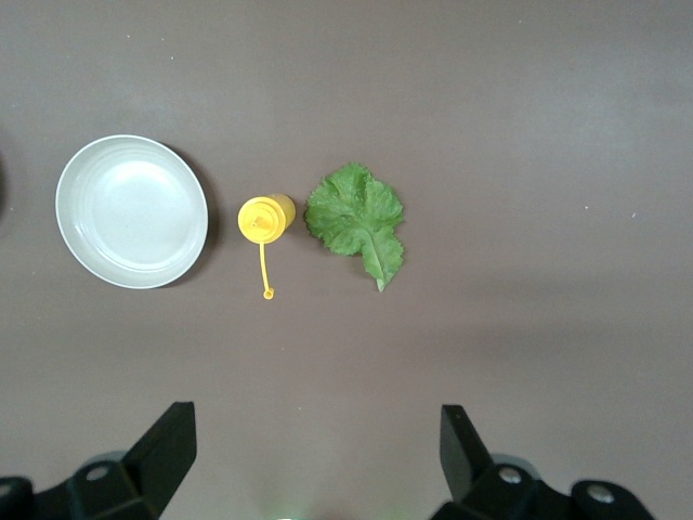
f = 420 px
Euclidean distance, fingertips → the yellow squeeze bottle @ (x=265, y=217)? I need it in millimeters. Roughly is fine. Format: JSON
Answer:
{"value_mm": 275}
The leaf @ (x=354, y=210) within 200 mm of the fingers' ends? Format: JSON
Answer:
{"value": false}
